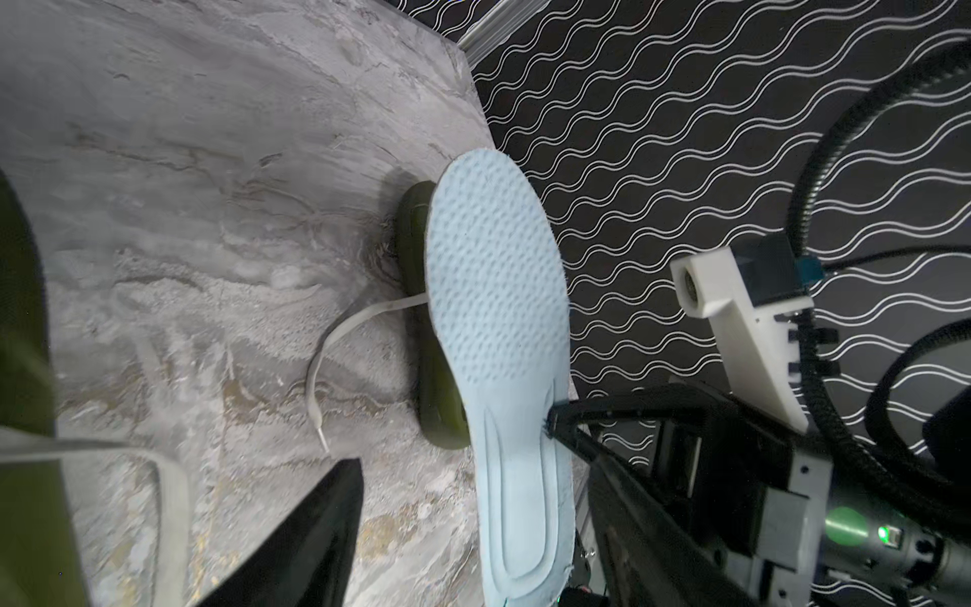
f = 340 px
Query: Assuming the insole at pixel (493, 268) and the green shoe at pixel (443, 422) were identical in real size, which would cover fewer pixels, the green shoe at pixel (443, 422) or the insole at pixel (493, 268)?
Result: the green shoe
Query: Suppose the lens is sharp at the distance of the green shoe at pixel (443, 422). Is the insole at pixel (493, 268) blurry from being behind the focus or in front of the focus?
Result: in front of the focus
